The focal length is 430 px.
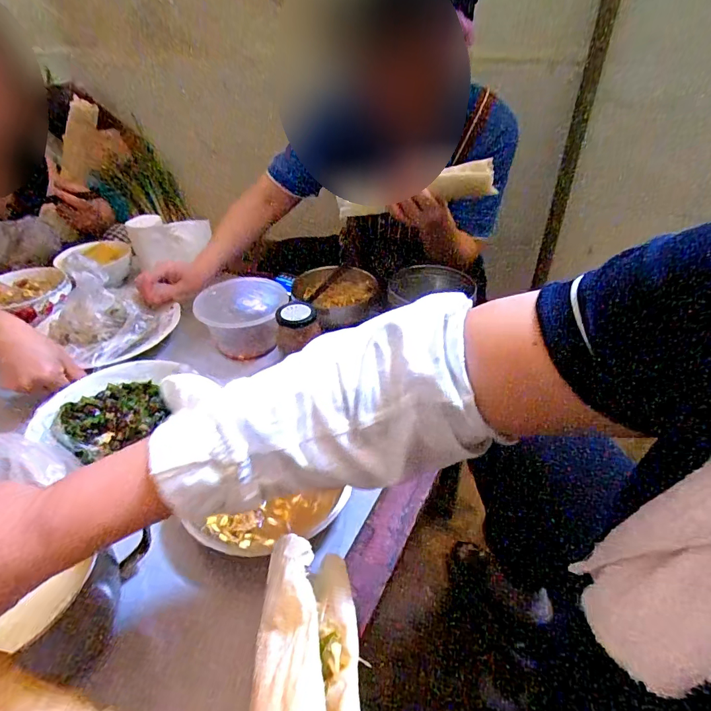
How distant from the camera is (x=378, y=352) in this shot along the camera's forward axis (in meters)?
0.27

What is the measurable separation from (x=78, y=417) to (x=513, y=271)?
903 mm

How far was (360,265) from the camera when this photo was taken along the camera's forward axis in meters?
1.13

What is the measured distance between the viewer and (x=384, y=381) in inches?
10.29

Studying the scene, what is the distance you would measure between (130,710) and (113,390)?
0.39 metres

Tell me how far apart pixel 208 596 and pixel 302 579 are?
234 millimetres

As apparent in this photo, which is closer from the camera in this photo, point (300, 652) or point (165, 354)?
point (300, 652)

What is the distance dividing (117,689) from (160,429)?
259mm

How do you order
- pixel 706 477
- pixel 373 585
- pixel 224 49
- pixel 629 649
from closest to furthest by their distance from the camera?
pixel 706 477 → pixel 629 649 → pixel 373 585 → pixel 224 49

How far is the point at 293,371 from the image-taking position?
0.28 meters

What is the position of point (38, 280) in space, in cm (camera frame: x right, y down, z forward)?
(-60.4, -14.3, 81.2)

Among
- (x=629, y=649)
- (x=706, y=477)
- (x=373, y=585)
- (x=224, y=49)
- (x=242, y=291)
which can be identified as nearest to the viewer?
(x=706, y=477)

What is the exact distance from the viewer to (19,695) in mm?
256

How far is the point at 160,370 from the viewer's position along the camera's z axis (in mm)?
618

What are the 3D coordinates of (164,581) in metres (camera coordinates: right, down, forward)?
(-0.184, 0.218, 0.412)

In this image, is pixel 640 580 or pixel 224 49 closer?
pixel 640 580

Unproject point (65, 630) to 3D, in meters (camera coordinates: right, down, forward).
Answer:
(-0.251, 0.238, 0.369)

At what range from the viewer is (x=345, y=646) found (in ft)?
0.73

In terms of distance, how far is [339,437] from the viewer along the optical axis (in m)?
0.26

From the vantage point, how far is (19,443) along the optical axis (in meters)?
0.47

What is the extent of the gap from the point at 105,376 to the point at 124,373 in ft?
0.09

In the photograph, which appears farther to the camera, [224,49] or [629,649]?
[224,49]

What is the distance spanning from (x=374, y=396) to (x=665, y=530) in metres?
0.16
